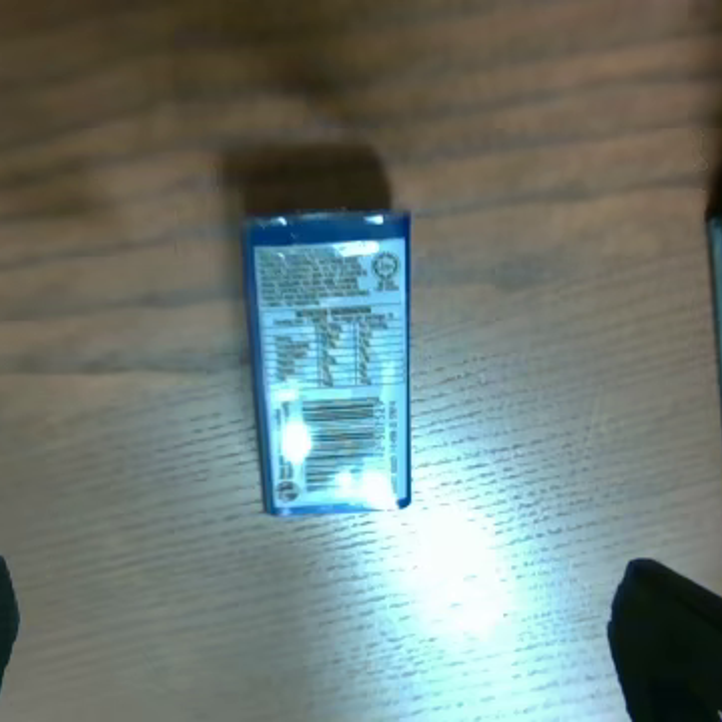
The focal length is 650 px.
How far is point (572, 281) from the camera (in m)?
0.18
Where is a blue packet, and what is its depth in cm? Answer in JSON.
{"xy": [327, 259], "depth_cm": 14.8}
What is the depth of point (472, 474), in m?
0.20
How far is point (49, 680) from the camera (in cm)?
21.0
